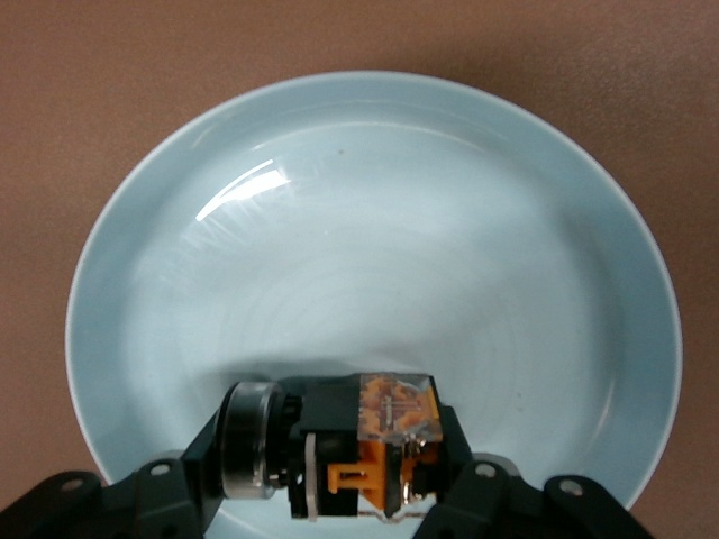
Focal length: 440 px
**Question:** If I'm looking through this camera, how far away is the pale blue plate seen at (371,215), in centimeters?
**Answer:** Roughly 13.2 cm.

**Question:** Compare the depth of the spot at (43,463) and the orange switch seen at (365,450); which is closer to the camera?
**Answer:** The orange switch seen at (365,450).

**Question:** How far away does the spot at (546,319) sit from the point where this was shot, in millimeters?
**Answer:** Roughly 138 mm.

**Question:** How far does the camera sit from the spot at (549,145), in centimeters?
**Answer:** Roughly 11.4 cm.

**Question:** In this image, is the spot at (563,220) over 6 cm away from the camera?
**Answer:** Yep.

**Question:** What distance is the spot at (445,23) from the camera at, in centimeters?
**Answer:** Roughly 12.2 cm.

